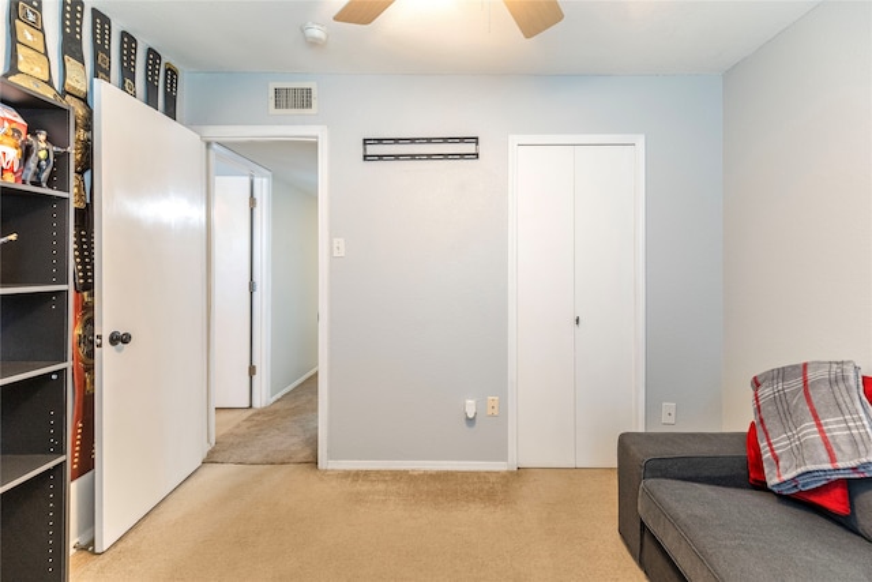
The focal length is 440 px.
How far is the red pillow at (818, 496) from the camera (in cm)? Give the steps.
Opposite edges: (745, 446), (850, 512)
True size ≈ 39.7 cm
Apparent size = √((850 - 745)² + (512 - 446)²) = 124 px
Distance = focal length × true size / apparent size = 440 × 39.7 / 124 = 140.9 cm
